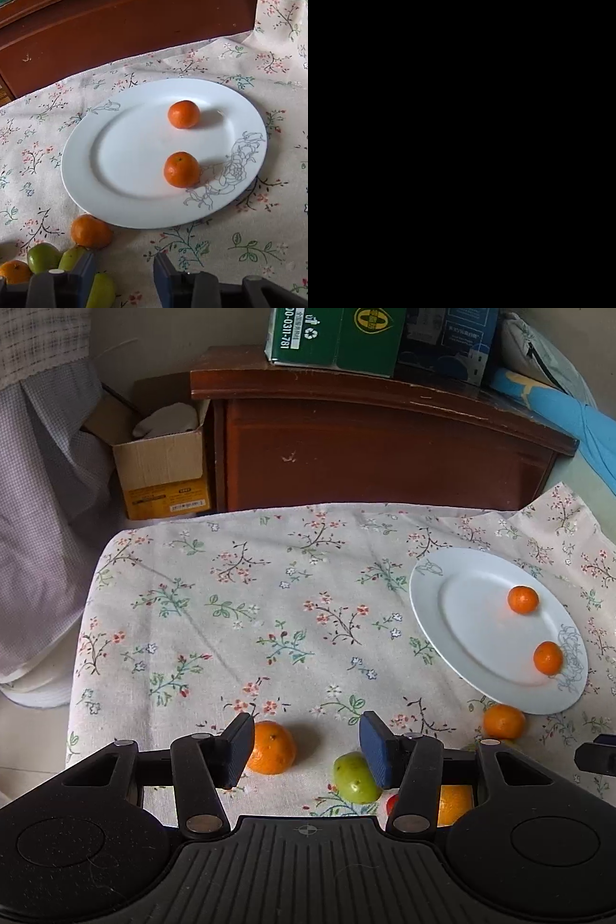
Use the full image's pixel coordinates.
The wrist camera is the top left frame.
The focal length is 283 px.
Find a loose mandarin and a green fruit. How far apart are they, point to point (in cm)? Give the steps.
Loose mandarin: pixel (89, 231), depth ≈ 21.9 cm
Green fruit: pixel (43, 257), depth ≈ 21.6 cm
Offset across the image ≈ 4.3 cm
Depth offset = 21.9 − 21.6 = 0.3 cm
Distance = √(offset across the image² + depth offset²) = √(4.3² + 0.3²) = 4.3 cm
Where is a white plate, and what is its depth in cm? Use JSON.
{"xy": [125, 149], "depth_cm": 28.6}
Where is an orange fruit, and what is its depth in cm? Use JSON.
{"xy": [13, 272], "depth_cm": 21.5}
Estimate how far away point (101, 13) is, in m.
0.33
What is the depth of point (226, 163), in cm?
23.4
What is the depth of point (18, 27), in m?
0.34
